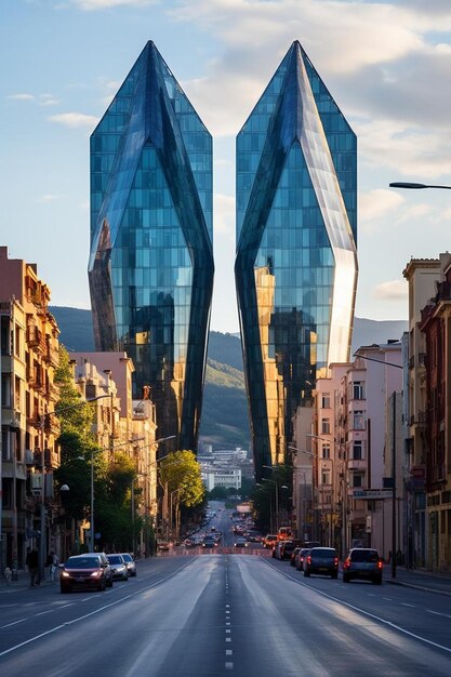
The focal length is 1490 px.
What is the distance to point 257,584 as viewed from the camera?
74688 millimetres

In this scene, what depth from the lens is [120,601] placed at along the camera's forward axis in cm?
5619

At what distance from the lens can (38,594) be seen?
226 ft

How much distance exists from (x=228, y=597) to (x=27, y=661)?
31287 mm

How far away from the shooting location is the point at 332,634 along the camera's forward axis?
3591 cm

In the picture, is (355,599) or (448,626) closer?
(448,626)

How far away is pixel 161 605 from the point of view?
5291 cm

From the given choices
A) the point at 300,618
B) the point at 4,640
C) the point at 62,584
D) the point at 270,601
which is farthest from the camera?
the point at 62,584

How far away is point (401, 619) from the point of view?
43.2m

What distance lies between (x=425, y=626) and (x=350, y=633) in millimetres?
3873

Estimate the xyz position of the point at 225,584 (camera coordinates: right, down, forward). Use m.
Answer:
(0.00, 12.46, 75.25)

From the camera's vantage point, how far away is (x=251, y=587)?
2751 inches

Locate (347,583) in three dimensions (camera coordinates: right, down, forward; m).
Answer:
(6.54, 13.11, 79.56)

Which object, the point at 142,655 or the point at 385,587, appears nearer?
the point at 142,655

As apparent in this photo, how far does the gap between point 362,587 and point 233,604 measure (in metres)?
20.8

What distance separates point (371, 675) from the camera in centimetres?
2494

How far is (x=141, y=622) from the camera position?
41.7 meters

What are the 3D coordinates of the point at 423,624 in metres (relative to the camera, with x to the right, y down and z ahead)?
(5.39, 7.79, 40.50)

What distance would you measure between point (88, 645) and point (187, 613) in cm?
1456

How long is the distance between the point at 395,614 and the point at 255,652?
54.3 ft

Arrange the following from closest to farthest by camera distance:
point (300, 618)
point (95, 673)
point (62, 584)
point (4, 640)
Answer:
point (95, 673)
point (4, 640)
point (300, 618)
point (62, 584)

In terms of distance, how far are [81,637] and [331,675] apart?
454 inches
